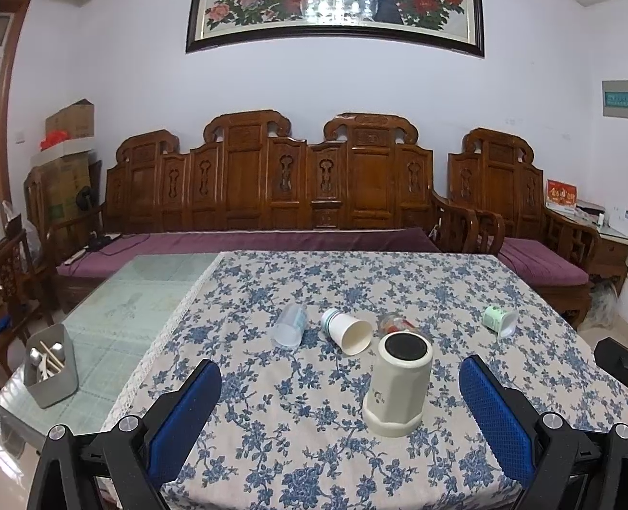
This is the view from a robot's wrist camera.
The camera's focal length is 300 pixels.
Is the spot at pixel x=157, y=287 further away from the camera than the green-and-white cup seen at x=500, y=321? Yes
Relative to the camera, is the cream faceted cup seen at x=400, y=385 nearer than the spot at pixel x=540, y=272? Yes
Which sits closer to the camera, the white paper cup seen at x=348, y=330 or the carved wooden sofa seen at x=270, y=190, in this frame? The white paper cup
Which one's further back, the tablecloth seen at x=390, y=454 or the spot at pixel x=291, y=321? The spot at pixel x=291, y=321
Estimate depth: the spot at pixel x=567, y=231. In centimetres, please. 121.5 centimetres
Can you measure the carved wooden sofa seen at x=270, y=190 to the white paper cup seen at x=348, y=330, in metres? 1.260 metres
